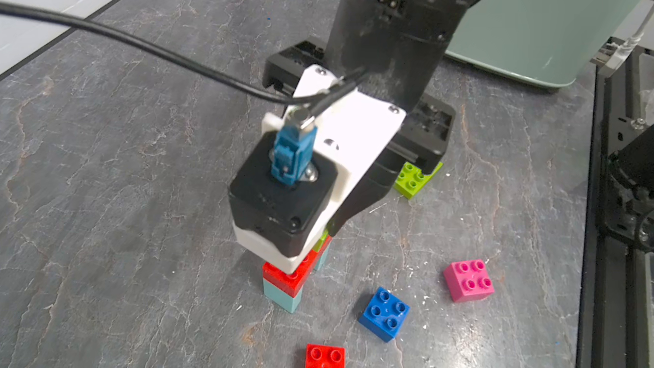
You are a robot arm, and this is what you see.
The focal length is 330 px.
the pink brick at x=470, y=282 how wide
The true width of the pink brick at x=470, y=282 is 3.8 cm.
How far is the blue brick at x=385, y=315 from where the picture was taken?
The z-distance from the camera to the blue brick at x=385, y=315 is 28.7 cm.
